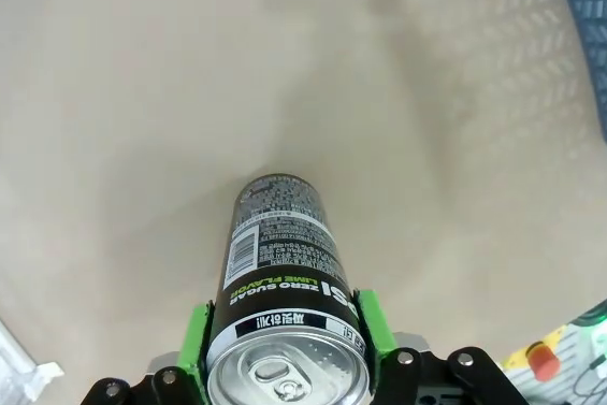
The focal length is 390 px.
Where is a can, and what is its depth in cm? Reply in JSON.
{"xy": [285, 360], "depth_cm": 10.6}
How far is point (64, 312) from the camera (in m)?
0.302
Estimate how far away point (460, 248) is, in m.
0.255
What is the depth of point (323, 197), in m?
0.248
